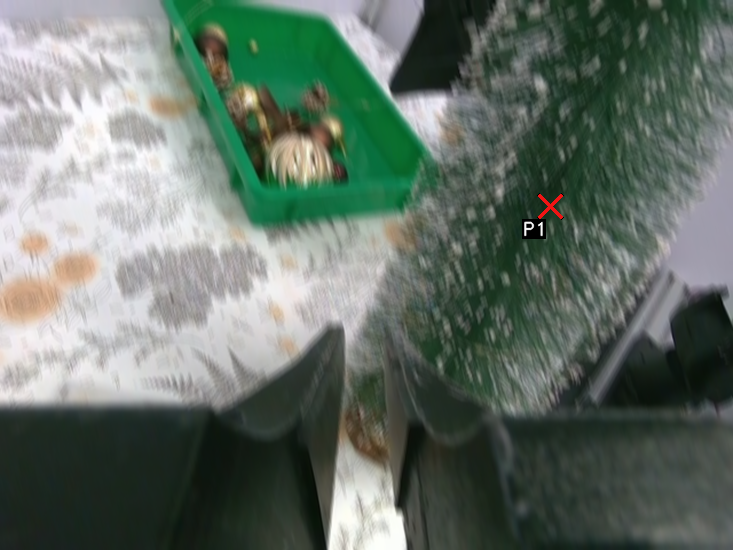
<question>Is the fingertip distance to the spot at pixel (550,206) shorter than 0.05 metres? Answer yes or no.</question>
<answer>no</answer>
